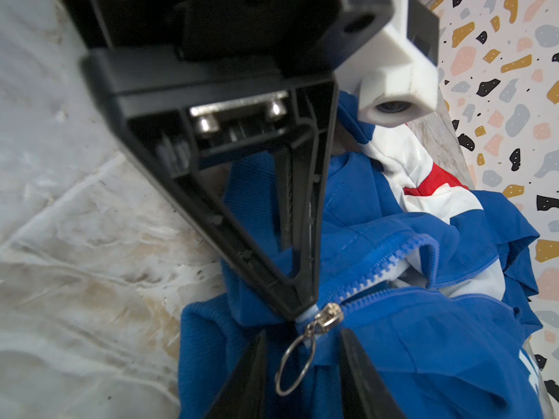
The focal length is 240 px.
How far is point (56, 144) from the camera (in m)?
0.113
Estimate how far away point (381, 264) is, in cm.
9.8
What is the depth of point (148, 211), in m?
0.128
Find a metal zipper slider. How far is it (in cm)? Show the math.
Position in the image: (328, 317)
Edge pixels: (276, 391), (336, 303)
Size in the image = sqrt((336 - 276)^2 + (391 - 303)^2) = 107 px
Actual size: about 4.6 cm
Distance from the camera = focal length * actual size / size in the image = 240 * 4.6 / 107 = 10.3 cm
